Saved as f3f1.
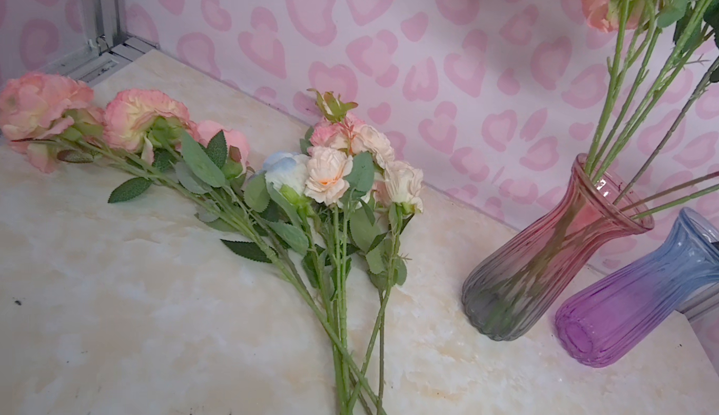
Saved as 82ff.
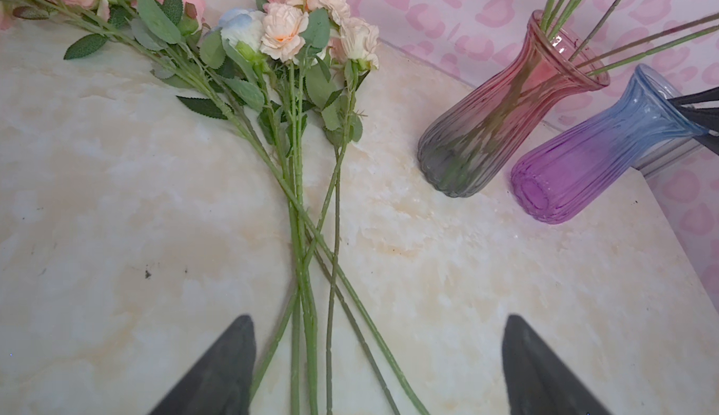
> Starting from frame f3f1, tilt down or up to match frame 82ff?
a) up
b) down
b) down
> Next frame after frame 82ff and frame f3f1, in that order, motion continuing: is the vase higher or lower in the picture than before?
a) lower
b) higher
a) lower
